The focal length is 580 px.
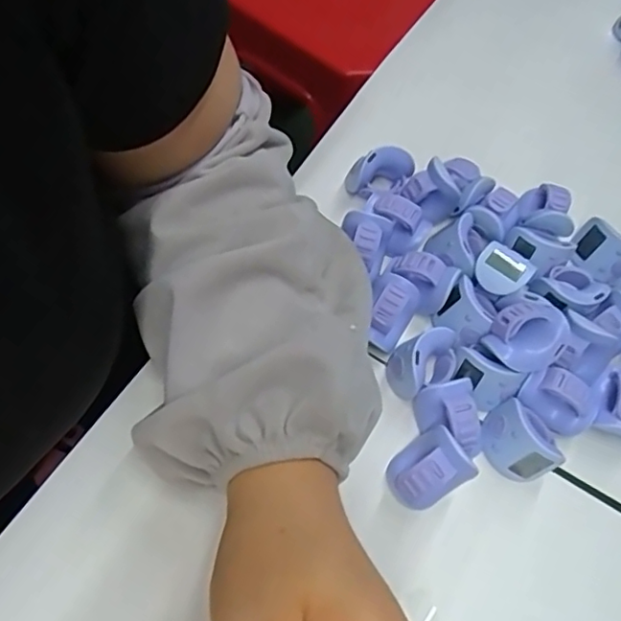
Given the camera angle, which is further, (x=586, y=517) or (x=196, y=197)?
(x=586, y=517)

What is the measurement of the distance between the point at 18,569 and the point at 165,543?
64 millimetres

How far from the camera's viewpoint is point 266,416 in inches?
8.71

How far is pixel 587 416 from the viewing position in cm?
30.6

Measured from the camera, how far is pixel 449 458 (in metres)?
0.274

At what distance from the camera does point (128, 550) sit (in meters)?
0.263

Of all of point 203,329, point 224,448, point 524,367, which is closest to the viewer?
point 224,448

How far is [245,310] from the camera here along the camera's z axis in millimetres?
250

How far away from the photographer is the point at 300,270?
0.877 feet

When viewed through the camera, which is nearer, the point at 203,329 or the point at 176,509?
the point at 203,329

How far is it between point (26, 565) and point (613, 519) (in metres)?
0.292

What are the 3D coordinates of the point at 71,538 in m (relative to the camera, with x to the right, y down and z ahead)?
(-0.110, 0.104, 0.262)

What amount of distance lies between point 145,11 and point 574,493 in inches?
12.49

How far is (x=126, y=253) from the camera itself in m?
0.293

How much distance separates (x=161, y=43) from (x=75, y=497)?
211 mm

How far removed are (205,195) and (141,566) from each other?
0.175 m

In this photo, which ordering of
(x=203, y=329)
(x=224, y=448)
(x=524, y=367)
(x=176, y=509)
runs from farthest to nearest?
(x=524, y=367) > (x=176, y=509) > (x=203, y=329) > (x=224, y=448)

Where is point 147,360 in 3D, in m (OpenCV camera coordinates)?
(-0.082, 0.025, 0.288)

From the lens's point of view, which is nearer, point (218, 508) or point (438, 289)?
point (218, 508)

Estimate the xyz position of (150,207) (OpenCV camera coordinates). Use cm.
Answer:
(-7.6, -4.9, 27.5)

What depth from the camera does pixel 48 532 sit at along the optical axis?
0.261 metres

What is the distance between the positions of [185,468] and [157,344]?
67 mm

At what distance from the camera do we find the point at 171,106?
0.909 feet
